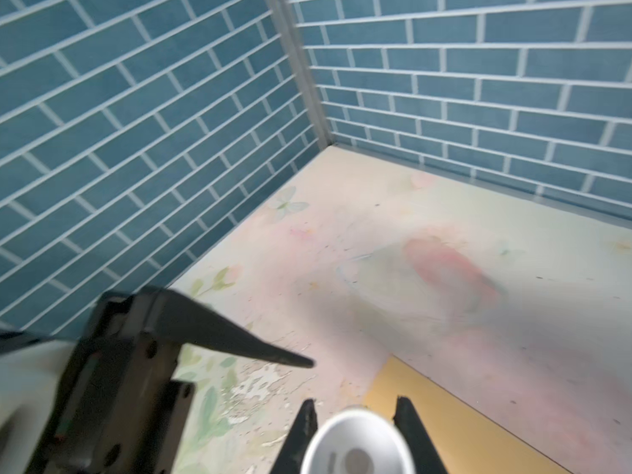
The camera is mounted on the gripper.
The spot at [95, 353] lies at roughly 13.3 centimetres from the camera.
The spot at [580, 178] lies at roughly 40.9 centimetres from the camera.
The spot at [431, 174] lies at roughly 58.8 centimetres from the camera.
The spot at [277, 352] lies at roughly 14.9 centimetres from the camera.
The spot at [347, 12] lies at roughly 55.7 centimetres from the camera.
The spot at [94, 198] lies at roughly 57.6 centimetres from the camera.
